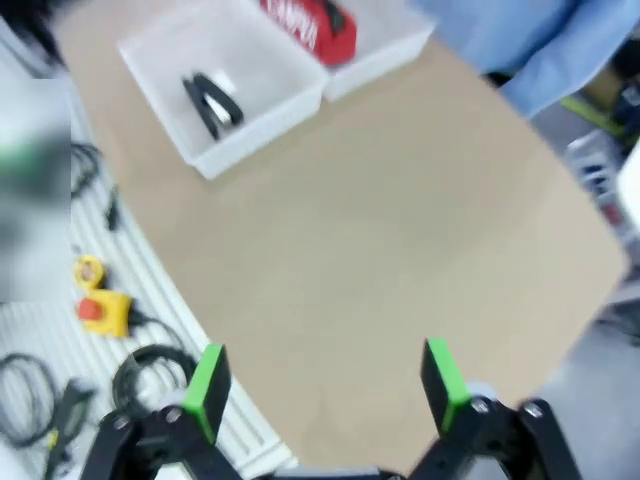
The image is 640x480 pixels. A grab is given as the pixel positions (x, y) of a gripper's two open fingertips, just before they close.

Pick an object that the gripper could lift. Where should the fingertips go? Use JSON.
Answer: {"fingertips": [[193, 116], [232, 94]]}

